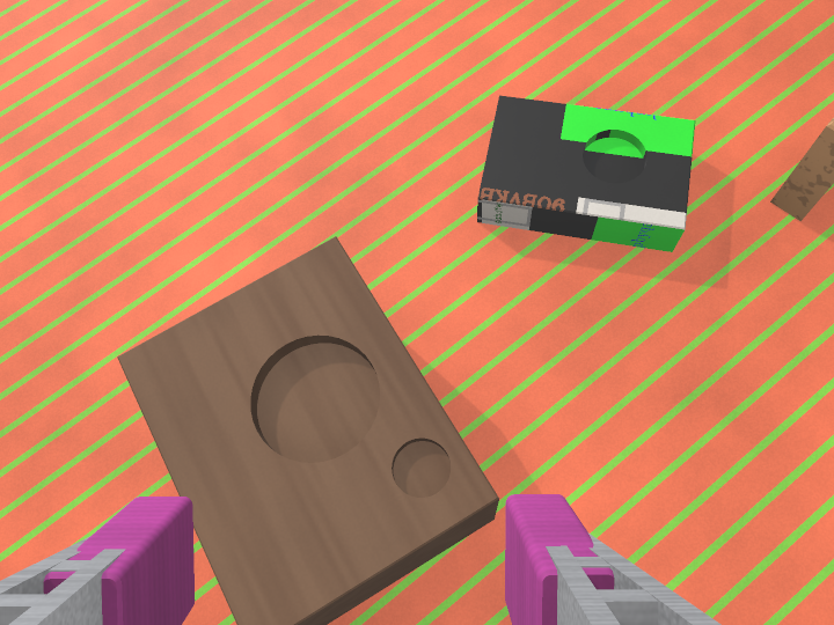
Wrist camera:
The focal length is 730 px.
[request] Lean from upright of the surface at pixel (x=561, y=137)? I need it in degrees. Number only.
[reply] 90
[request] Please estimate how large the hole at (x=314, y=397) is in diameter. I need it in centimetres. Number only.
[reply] 4
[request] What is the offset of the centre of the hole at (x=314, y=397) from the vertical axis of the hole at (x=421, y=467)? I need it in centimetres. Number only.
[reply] 4
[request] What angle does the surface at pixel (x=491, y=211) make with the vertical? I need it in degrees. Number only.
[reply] 0
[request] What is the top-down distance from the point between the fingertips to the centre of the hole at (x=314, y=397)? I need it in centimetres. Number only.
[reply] 5
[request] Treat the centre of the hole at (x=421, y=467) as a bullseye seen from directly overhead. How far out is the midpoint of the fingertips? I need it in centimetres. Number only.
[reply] 3
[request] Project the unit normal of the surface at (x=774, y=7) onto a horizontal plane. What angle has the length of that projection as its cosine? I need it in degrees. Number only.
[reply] 90
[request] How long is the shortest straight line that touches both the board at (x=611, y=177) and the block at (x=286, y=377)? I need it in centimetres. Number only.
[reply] 6
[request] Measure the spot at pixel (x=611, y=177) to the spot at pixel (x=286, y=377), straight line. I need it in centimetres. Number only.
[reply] 15
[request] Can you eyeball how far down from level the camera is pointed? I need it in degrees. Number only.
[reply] 68
